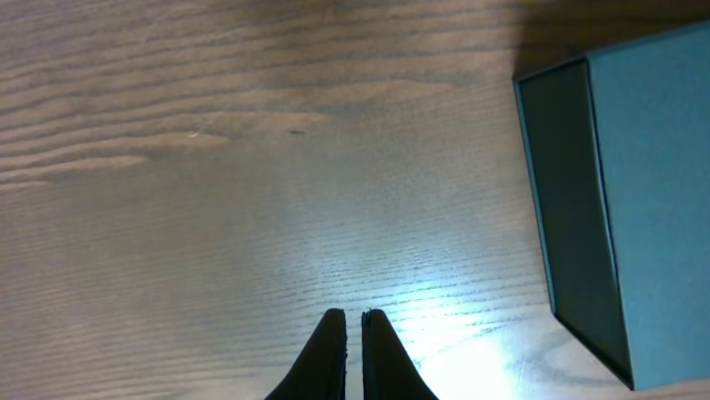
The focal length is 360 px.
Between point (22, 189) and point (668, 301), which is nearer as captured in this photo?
point (668, 301)

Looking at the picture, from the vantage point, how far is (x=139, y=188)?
10.25 inches

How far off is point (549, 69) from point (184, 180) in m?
0.247

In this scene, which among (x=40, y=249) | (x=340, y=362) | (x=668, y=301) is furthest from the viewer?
(x=40, y=249)

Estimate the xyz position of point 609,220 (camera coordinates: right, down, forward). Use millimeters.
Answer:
(127, 10, 180)

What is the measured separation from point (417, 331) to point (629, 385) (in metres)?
0.131

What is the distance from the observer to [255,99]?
0.822 ft

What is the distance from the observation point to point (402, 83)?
24.9cm

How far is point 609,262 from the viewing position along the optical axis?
0.186 m

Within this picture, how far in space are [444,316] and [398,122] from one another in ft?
0.490

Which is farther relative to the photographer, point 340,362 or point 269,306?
point 269,306

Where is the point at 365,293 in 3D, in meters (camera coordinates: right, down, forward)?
(0.006, 0.071, 0.273)

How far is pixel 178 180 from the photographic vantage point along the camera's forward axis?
25.9 centimetres

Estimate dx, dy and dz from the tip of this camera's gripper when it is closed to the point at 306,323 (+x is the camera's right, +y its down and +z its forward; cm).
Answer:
(-3.8, 6.1, 18.1)

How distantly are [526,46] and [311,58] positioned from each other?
0.148 meters

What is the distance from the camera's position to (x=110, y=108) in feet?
0.825

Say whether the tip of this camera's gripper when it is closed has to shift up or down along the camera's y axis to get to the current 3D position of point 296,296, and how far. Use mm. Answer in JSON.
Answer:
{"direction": "down", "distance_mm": 39}

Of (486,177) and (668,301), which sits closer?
(668,301)

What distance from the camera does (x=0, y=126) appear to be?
0.253 metres

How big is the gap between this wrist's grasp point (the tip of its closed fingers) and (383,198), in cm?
17.1

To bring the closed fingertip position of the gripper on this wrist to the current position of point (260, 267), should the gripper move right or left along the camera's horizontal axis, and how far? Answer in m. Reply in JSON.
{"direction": "left", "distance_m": 0.072}

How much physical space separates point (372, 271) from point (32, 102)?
0.269 meters

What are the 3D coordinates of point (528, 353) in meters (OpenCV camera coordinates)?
(0.134, 0.120, 0.281)

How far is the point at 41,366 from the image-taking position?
28.2 centimetres

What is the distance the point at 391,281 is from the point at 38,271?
267 millimetres

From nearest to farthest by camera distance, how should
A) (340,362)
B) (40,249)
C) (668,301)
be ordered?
(340,362), (668,301), (40,249)

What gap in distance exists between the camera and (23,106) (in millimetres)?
251
